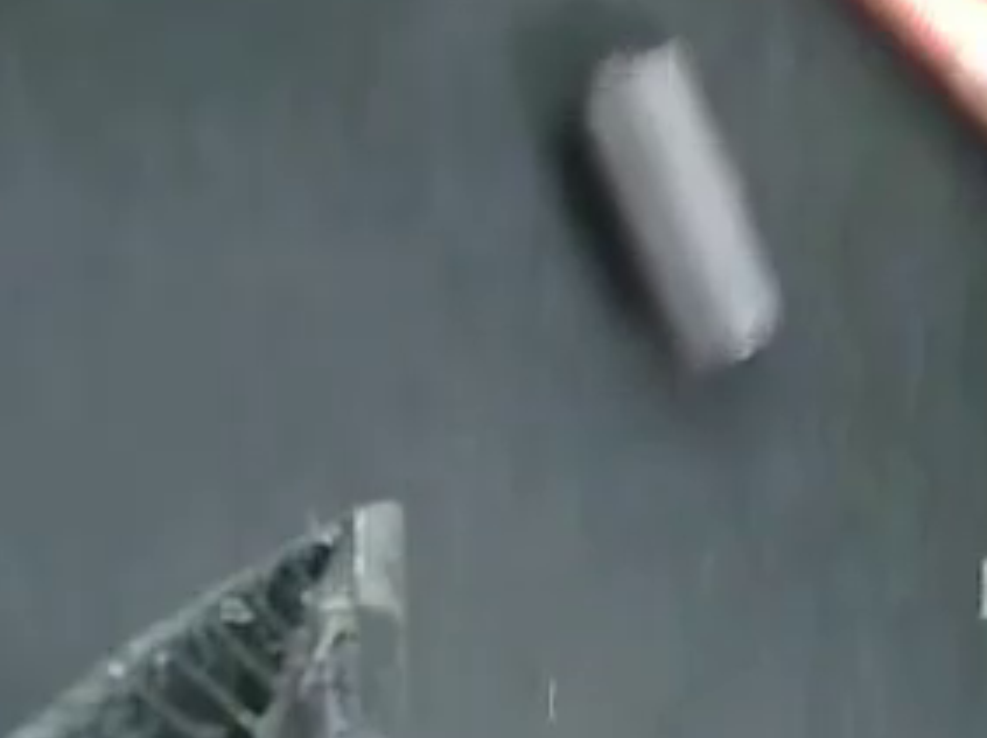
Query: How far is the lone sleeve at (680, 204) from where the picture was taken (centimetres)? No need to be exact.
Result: ~19 centimetres.
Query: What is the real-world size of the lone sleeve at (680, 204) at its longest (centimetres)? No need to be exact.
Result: ~4 centimetres.
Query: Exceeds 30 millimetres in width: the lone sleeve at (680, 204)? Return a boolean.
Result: False
